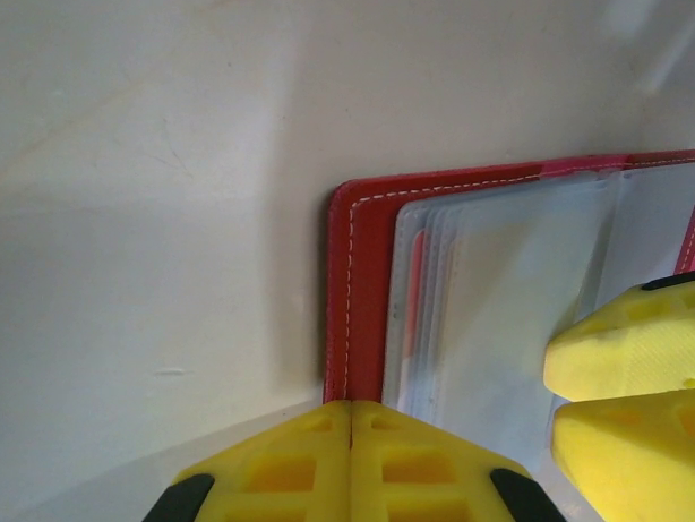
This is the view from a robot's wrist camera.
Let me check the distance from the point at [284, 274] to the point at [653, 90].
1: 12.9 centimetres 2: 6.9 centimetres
1
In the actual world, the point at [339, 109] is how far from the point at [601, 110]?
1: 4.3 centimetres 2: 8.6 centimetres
2
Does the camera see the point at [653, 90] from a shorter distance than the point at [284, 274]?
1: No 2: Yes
1
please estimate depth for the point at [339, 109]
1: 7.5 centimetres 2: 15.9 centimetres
1
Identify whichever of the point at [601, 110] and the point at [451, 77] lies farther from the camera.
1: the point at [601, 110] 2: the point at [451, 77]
1
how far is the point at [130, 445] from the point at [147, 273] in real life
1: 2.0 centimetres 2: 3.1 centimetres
2
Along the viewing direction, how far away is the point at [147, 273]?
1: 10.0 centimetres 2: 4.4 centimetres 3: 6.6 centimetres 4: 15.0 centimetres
3
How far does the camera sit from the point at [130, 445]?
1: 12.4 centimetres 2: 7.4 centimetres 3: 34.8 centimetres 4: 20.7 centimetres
2
